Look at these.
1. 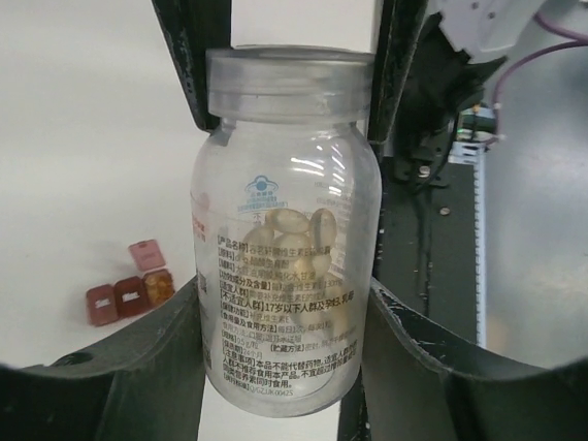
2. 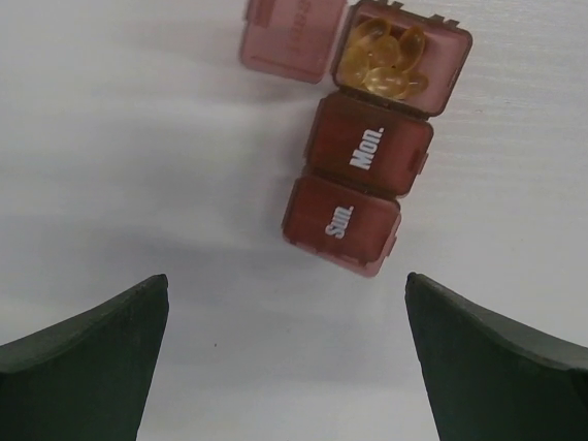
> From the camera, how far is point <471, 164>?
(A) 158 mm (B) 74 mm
A
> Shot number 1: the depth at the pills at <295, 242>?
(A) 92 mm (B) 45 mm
A
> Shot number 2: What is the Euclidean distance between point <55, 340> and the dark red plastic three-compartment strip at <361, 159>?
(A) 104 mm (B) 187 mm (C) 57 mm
A
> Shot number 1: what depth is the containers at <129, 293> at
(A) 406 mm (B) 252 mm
A
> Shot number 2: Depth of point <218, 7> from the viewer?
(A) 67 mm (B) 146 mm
B
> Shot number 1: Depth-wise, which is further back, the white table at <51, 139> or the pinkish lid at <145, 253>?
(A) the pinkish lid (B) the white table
B
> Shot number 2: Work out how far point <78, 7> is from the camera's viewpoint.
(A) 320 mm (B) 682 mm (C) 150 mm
C
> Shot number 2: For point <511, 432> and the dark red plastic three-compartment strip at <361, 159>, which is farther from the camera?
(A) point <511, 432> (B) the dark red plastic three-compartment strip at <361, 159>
B
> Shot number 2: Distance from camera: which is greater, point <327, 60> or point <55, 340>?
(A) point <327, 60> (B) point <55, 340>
A
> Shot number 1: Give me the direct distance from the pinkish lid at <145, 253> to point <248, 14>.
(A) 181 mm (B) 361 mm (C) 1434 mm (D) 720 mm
B
